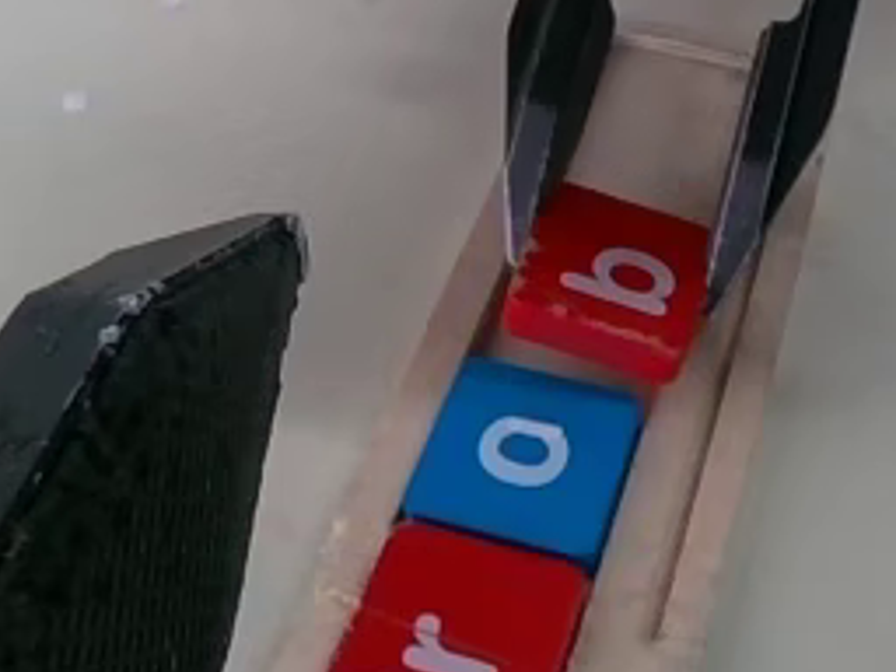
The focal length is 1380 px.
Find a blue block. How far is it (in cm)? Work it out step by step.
Position in the image: (530, 449)
Edges: (433, 432), (622, 485)
Size in the image = √((622 - 433)² + (485 - 432)²) = 196 px
Real size ≈ 3.1 cm
Depth = focal length × real size / size in the image = 1380 × 3.1 / 196 = 21.8 cm
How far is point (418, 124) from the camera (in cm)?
26.6
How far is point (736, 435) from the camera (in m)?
0.222
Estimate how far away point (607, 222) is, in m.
0.243
